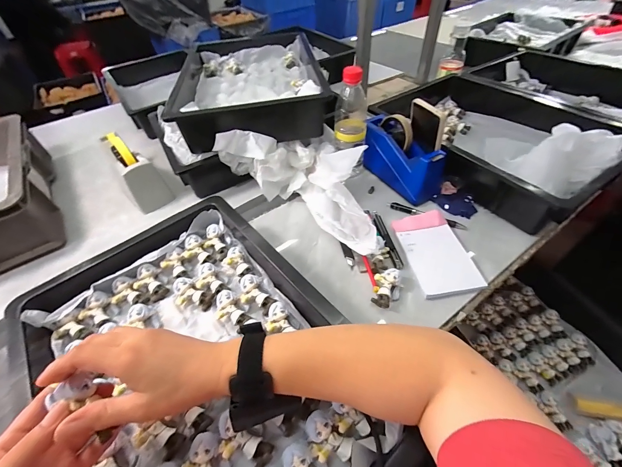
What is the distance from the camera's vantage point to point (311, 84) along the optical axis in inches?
19.74

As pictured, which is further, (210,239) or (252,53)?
(252,53)

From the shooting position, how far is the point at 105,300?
0.41m

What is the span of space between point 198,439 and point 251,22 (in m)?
2.42

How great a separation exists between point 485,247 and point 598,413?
1.161 feet

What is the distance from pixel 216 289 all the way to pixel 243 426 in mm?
187

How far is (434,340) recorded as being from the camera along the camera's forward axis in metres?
0.23

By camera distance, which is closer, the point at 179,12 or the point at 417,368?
the point at 417,368

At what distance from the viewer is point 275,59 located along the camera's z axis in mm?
766

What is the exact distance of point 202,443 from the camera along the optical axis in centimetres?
27.6

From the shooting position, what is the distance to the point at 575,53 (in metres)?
0.99

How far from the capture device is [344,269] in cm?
46.0

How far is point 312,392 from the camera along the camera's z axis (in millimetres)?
233

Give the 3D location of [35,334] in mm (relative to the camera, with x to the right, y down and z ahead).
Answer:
(-370, 136, 375)

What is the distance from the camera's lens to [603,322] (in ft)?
1.90

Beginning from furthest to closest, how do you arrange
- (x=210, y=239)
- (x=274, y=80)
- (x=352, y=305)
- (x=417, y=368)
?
(x=274, y=80) → (x=210, y=239) → (x=352, y=305) → (x=417, y=368)

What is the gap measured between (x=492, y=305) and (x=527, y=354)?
0.11 m

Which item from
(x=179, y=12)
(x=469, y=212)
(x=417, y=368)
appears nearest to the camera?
(x=417, y=368)

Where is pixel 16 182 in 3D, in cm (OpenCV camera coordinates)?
(-53.4, -9.2, 50.7)

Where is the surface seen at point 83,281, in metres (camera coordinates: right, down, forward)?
(-0.330, 0.069, 0.404)

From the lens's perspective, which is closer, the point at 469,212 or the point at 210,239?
the point at 210,239

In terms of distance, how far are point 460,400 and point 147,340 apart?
24.6cm

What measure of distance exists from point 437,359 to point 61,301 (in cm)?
48.5
